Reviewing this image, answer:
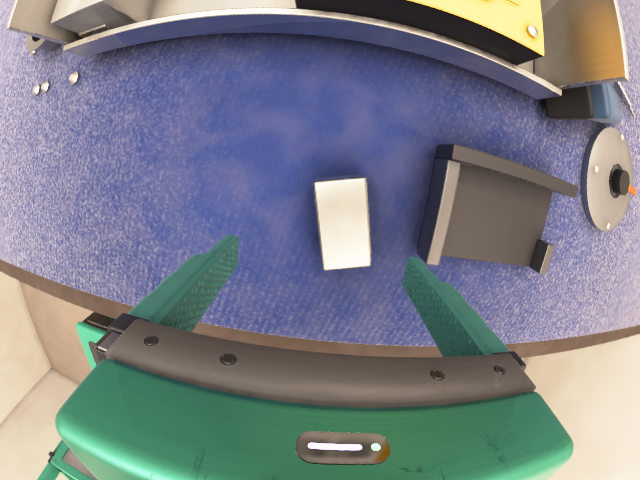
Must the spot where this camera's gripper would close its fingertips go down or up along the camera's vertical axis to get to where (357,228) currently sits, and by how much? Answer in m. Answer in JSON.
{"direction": "up", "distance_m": 0.027}

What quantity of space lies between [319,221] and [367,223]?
0.151ft

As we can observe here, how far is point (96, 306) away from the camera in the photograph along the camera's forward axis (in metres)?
0.359

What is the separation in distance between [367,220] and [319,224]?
4.6 centimetres

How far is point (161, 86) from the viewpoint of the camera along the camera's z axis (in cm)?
24.9

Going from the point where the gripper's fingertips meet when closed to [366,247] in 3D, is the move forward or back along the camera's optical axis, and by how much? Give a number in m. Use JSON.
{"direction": "forward", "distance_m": 0.062}

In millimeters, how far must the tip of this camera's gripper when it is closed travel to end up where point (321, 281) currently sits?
117

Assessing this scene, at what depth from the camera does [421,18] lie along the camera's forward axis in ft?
0.542

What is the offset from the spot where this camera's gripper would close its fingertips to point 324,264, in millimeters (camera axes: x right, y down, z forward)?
(2, 8, 68)

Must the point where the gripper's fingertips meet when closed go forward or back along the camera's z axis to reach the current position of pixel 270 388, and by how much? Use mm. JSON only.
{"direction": "back", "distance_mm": 148}

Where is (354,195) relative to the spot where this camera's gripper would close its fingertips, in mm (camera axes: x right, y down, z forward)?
(30, -57, 47)

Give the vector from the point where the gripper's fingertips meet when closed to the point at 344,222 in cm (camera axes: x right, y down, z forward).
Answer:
(2.1, -3.3, 5.5)

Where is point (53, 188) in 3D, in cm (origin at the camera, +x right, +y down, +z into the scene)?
(-40.8, -7.9, 28.1)

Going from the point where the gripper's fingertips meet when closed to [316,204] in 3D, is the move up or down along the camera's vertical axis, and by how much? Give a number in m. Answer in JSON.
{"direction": "up", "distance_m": 0.049}

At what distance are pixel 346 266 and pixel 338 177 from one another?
0.289 ft

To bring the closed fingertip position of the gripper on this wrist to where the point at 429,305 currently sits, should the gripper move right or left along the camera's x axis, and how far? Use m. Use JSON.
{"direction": "right", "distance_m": 0.064}

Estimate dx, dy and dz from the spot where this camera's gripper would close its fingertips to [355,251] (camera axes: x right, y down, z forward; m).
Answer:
(0.033, -0.005, 0.063)

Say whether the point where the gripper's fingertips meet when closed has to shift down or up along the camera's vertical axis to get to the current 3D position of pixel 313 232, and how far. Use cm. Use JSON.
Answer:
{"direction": "up", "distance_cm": 2.4}

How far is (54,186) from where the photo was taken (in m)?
0.280

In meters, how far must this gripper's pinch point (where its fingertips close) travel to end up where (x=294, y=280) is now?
0.120
